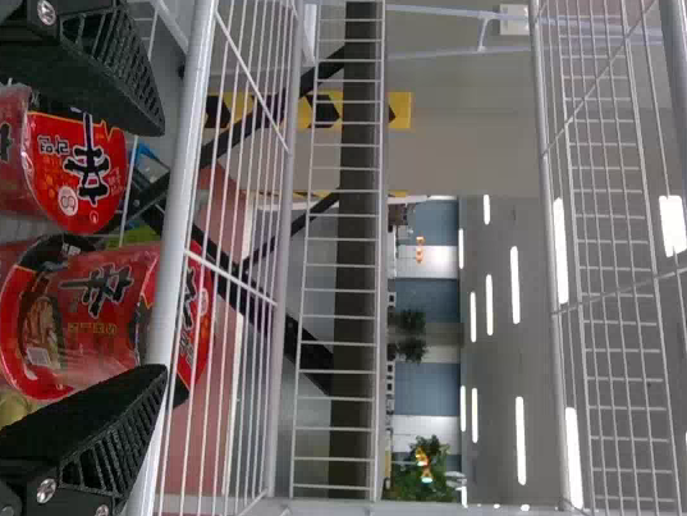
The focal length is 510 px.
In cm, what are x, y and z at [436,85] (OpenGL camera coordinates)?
(31.0, 57.5, -165.2)

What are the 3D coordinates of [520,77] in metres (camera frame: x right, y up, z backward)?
(0.579, 0.593, -1.617)

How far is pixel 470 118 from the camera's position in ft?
5.458

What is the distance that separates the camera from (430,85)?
165.5 centimetres

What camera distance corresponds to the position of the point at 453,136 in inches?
70.31

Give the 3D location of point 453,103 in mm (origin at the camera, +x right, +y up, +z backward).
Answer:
(361, 509, -1629)

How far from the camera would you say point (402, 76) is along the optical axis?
167.7 centimetres

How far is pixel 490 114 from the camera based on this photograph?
64.18 inches

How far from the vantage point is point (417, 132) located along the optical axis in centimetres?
176.8

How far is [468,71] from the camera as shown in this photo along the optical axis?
164.7 cm

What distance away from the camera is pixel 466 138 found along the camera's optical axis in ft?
5.875

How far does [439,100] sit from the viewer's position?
1.637 m
